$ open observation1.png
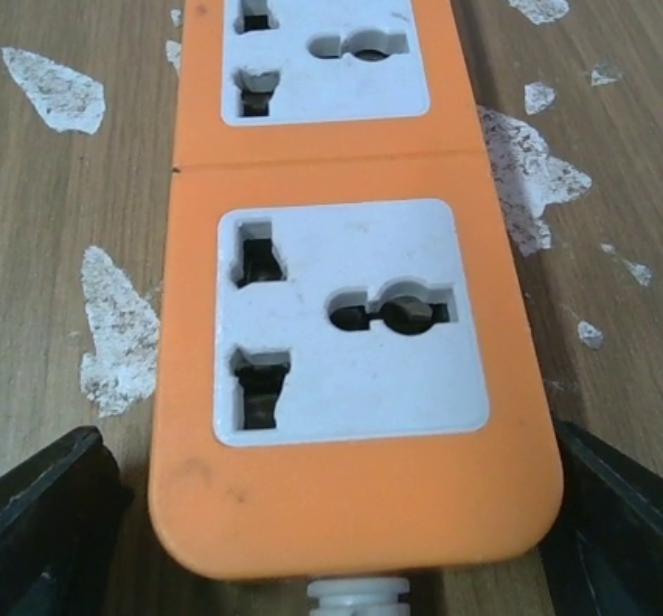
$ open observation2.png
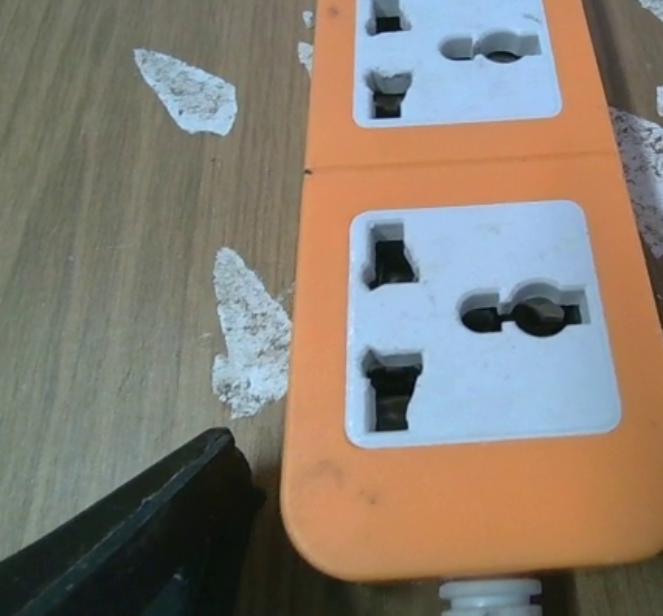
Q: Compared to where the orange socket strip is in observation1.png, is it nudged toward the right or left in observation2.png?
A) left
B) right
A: B)
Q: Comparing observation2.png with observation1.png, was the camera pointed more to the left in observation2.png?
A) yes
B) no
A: A)
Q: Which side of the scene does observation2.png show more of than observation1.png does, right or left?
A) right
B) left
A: B)
